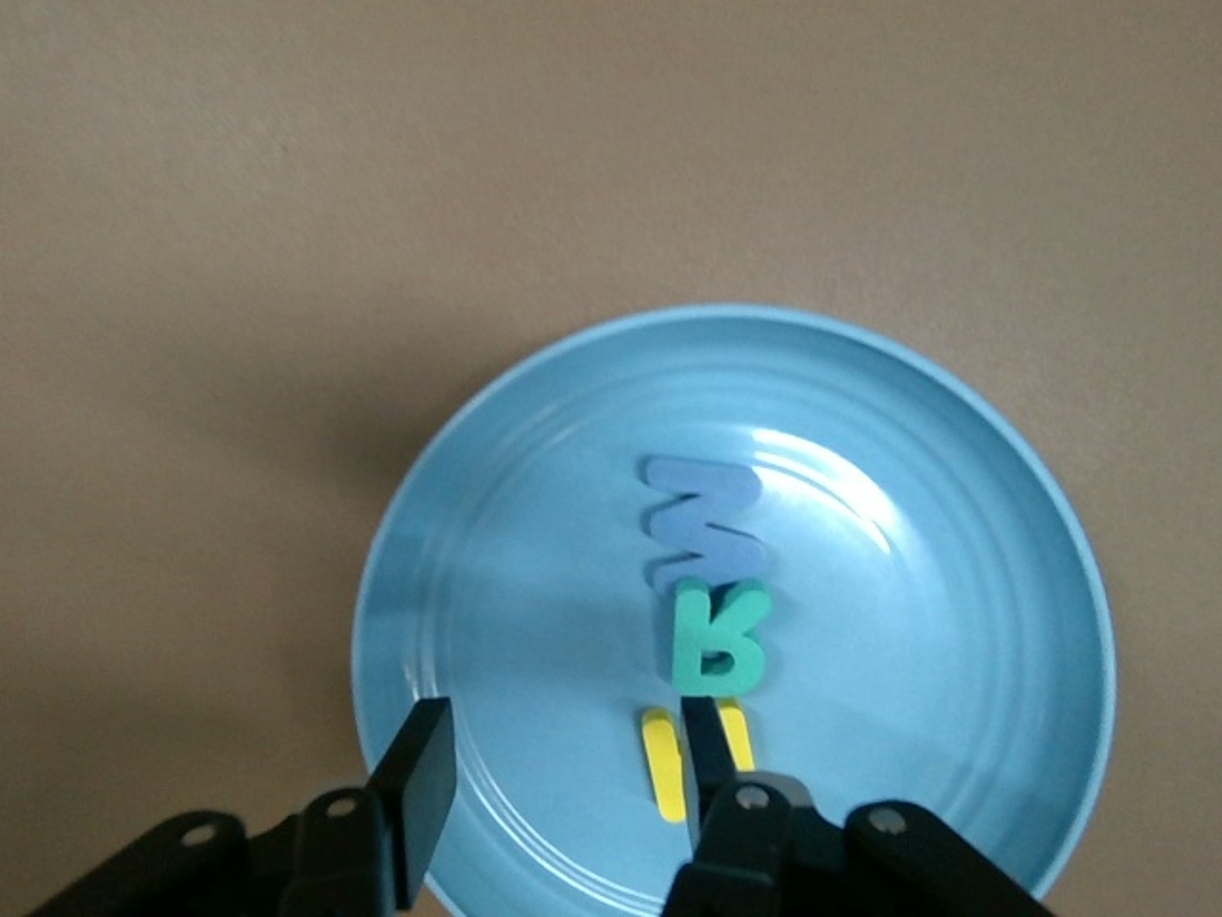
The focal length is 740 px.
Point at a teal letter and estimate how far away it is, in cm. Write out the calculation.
Position in the image: (718, 658)
Opposite edges: (719, 696), (722, 603)
Apparent size = sqrt((722 - 719)^2 + (696 - 603)^2) = 93 px
Actual size ≈ 2.7 cm
Depth = focal length * actual size / apparent size = 740 * 2.7 / 93 = 21.5 cm
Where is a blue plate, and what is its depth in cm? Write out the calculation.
Position in the image: (940, 673)
Opposite edges: (356, 627), (1102, 587)
Apparent size = sqrt((1102 - 356)^2 + (627 - 587)^2) = 747 px
Actual size ≈ 19.2 cm
Depth = focal length * actual size / apparent size = 740 * 19.2 / 747 = 19.0 cm
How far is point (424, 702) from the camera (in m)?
0.152
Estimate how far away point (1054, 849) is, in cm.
18.5
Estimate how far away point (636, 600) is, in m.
0.210
